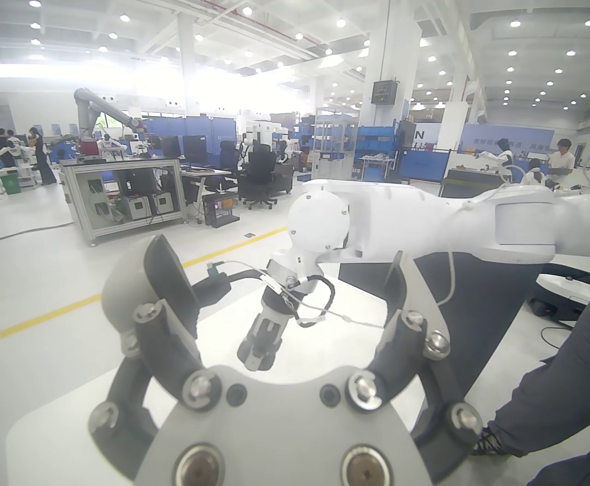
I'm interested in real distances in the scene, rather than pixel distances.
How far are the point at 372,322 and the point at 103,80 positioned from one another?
777.5 centimetres

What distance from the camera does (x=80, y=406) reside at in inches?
17.09

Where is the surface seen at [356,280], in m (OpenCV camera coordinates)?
(0.370, 0.201, 1.159)

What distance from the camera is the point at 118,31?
182.03 inches

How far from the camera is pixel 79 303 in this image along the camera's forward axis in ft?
5.54

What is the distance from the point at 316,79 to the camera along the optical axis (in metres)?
6.63

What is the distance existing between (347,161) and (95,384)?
6230mm

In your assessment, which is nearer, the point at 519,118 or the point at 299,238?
the point at 299,238

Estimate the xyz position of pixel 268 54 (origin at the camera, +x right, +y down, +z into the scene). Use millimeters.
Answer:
(-552, -5608, 6291)

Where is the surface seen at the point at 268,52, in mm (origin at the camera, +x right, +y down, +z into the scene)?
(-547, -5624, 6224)

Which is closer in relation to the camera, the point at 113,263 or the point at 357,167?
the point at 113,263

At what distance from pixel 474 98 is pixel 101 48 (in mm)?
9871

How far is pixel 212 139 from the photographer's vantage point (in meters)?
4.28

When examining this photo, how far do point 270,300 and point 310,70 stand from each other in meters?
8.32

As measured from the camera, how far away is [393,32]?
4942mm

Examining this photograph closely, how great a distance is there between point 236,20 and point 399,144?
5.00m

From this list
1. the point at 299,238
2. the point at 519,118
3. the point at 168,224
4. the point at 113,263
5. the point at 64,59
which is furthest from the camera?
the point at 519,118

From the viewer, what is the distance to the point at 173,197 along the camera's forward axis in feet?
10.56

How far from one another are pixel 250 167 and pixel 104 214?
238.4 cm

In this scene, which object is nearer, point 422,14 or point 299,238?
point 299,238

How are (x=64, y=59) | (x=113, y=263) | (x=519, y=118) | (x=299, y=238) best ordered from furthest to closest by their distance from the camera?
1. (x=519, y=118)
2. (x=64, y=59)
3. (x=113, y=263)
4. (x=299, y=238)

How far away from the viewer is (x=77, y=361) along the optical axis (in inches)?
48.75

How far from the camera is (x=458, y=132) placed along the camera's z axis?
5763 millimetres
